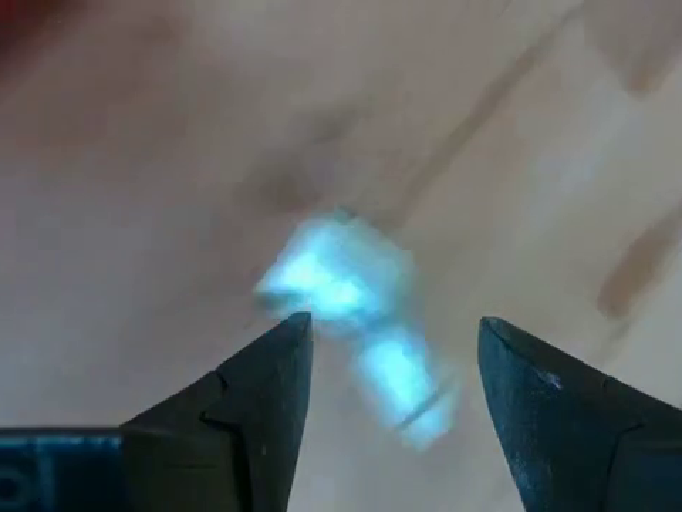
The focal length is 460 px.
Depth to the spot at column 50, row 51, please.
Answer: 11.5 cm.
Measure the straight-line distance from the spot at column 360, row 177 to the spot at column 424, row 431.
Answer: 7.9 cm.
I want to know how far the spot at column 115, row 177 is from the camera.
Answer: 11.9 cm.
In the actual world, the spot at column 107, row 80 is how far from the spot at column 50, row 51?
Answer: 1.4 cm.
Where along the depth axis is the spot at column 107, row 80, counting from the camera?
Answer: 11.8 cm.
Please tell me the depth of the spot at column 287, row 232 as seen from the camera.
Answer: 12.9 cm.
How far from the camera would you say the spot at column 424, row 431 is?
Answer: 13.9 cm.
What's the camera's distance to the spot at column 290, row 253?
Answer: 12.9 cm.
